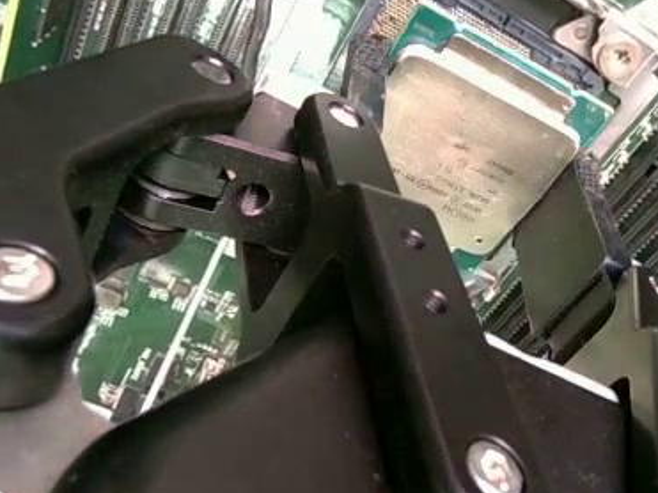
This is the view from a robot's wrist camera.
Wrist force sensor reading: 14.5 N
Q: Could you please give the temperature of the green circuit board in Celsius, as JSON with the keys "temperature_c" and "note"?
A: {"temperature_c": null, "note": "The temperature can't be told from the photo."}
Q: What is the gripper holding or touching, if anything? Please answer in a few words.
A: A computer processor (CPU)
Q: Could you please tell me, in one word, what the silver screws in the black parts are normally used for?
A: Fastening
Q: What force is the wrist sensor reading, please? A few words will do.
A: 14.5 N
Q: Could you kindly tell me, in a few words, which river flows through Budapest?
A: The Danube
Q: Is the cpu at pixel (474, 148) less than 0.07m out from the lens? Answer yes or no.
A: No.
